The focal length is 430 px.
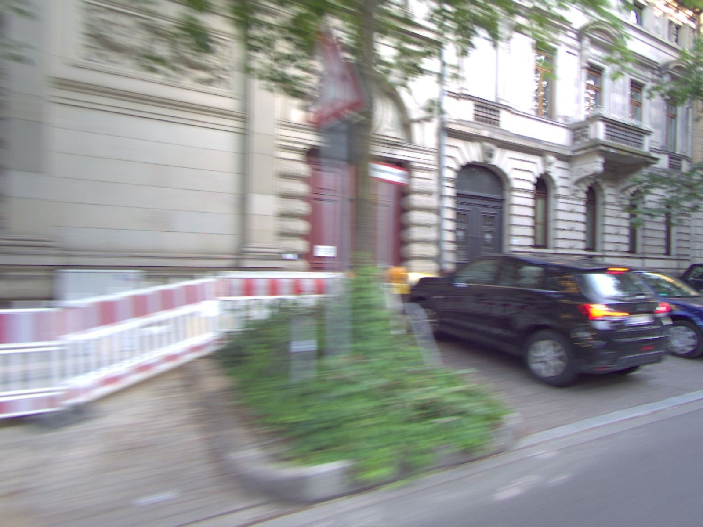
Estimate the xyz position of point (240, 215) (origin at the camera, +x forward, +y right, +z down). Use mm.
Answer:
(9101, -2291, -955)

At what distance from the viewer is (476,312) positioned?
8514 millimetres

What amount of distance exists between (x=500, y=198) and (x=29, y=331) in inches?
464

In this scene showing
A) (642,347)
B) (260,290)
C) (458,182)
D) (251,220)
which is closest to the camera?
(642,347)

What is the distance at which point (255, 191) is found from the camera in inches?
356

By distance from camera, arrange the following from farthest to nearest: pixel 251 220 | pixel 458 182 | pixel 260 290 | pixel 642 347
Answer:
pixel 458 182, pixel 251 220, pixel 260 290, pixel 642 347

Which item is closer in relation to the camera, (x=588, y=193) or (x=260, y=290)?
(x=260, y=290)

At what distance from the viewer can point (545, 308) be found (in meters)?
5.40

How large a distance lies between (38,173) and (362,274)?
20.7 feet

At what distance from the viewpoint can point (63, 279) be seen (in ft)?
23.6

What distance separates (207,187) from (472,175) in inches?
351

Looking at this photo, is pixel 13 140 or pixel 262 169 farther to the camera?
pixel 262 169

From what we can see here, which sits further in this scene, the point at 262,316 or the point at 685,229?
the point at 685,229

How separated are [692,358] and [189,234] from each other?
9268 millimetres

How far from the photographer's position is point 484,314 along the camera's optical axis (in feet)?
27.1

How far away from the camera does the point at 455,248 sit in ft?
49.2

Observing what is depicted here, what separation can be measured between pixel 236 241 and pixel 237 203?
0.75 m

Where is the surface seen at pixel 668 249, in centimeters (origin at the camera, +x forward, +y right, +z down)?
(1728, 1316, -56)

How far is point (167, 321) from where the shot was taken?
5422 millimetres

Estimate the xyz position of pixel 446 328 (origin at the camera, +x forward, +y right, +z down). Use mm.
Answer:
(7056, 1569, 1031)

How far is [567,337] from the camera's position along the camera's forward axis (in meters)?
5.12

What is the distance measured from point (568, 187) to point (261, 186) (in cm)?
1014

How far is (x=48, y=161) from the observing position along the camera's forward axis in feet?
24.9
